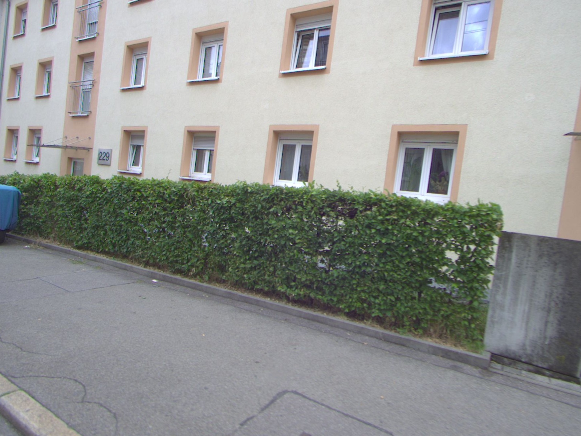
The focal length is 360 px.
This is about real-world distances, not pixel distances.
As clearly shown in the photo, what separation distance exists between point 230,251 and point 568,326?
429cm

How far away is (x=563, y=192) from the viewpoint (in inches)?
213

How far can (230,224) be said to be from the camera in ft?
18.0

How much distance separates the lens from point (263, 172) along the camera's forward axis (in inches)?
341

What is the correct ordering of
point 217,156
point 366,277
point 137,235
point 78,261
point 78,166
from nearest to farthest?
point 366,277 < point 137,235 < point 78,261 < point 217,156 < point 78,166

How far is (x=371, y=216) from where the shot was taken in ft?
13.9

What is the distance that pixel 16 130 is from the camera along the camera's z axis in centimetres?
1623

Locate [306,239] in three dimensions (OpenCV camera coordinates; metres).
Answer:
(0.21, 0.28, 4.73)

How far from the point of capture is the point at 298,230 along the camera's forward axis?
483 cm

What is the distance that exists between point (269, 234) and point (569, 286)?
3525 millimetres

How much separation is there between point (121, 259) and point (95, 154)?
7.01 m

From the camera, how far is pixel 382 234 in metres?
4.21

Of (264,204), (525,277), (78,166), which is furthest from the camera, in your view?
(78,166)

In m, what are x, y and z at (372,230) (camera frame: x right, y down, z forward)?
(0.99, 0.15, 4.29)

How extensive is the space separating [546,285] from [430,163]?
12.5 feet

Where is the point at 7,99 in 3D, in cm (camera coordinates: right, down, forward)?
(-1265, -508, 1679)

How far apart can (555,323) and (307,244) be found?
2804mm

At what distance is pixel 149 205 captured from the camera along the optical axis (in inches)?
261

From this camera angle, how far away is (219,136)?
9515 millimetres

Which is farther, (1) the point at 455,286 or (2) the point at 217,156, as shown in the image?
(2) the point at 217,156

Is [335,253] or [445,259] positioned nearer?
[445,259]

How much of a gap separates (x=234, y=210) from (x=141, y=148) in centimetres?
775

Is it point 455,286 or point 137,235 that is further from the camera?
point 137,235
